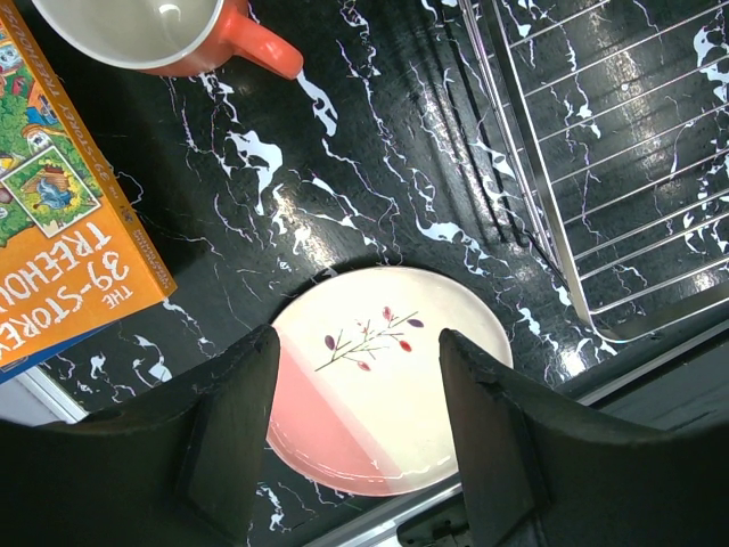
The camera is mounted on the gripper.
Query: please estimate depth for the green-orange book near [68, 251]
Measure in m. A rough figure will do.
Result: about 0.26 m
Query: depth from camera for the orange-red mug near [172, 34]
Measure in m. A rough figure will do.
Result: about 0.27 m
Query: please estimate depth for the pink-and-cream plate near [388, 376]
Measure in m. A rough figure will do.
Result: about 0.36 m
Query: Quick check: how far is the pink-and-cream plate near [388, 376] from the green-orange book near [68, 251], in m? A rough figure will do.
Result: about 0.24 m
